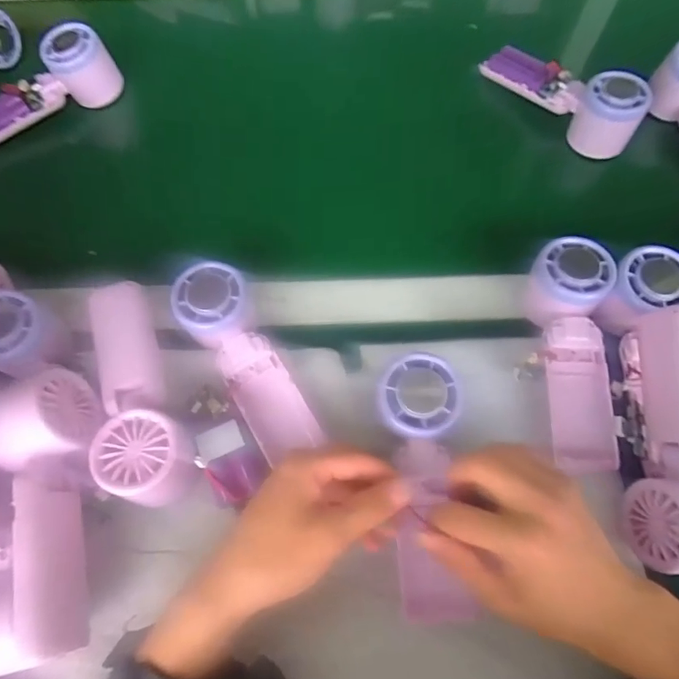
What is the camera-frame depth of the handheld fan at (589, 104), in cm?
47.1
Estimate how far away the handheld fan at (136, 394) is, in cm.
34.1
